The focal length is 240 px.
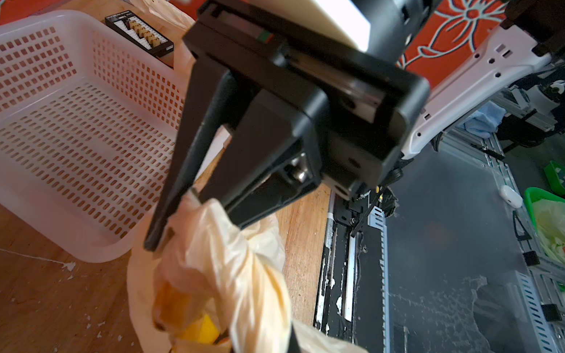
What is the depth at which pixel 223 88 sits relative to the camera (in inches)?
4.01

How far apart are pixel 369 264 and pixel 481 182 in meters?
0.484

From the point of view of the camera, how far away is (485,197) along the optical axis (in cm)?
69.2

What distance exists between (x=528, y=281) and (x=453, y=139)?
1.242 ft

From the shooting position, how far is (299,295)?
1.303 ft

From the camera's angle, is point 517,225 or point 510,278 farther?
point 517,225

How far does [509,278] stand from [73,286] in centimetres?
80.6

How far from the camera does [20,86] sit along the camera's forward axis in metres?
0.348

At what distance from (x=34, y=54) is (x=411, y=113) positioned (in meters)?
0.531

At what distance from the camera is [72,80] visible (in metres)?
0.413

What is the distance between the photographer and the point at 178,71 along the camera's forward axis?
1.257ft

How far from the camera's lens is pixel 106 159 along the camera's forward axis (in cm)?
37.9

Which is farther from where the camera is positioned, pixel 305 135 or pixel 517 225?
pixel 517 225

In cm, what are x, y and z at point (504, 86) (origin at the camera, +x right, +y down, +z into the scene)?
(28.4, -11.0, 33.0)

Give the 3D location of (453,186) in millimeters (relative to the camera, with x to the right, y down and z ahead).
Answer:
(438, 21, 667)

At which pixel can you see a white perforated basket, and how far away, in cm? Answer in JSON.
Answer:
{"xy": [26, 109], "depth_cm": 36.4}

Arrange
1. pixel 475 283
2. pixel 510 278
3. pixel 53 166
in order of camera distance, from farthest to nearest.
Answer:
pixel 510 278
pixel 475 283
pixel 53 166

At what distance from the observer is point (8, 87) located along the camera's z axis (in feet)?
1.102
